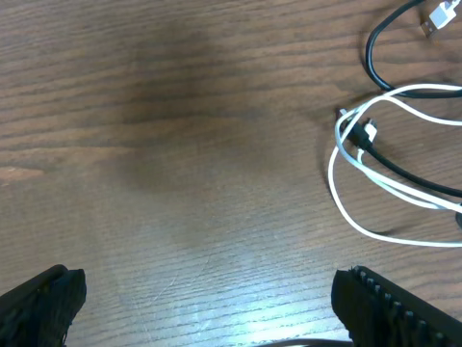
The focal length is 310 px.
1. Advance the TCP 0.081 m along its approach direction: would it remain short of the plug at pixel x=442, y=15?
yep
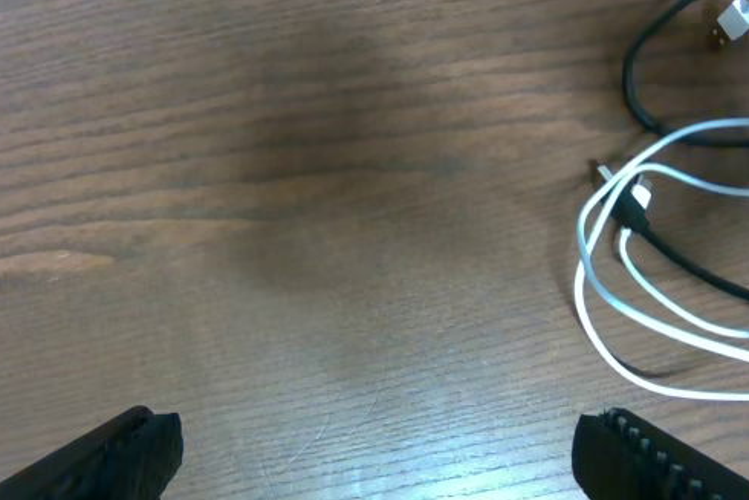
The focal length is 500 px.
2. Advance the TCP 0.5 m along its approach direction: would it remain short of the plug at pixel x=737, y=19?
nope
